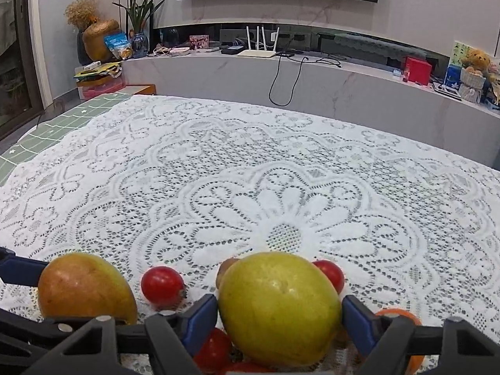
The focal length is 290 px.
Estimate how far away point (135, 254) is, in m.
0.223
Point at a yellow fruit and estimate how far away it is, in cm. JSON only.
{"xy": [279, 305], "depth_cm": 12.0}
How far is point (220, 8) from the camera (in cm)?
140.8
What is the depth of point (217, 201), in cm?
27.9
